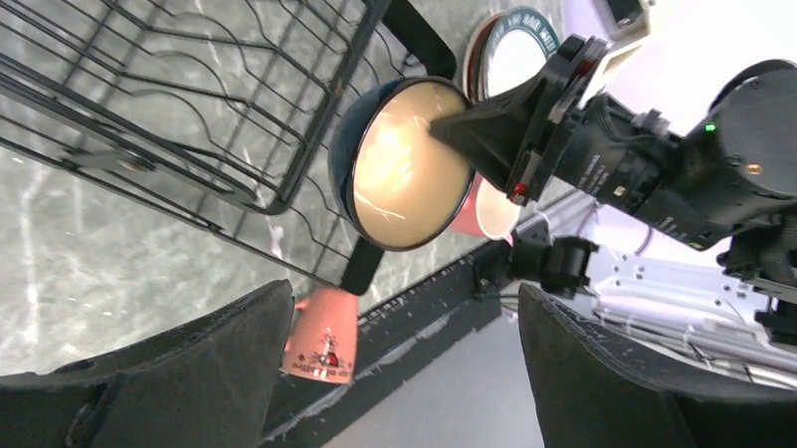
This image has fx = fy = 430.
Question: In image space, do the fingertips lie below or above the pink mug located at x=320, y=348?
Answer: above

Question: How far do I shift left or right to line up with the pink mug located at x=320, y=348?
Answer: 9.0 centimeters to the left

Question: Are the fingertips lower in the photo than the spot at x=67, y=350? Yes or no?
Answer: no

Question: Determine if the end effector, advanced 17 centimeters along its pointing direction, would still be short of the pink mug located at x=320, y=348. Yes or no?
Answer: no

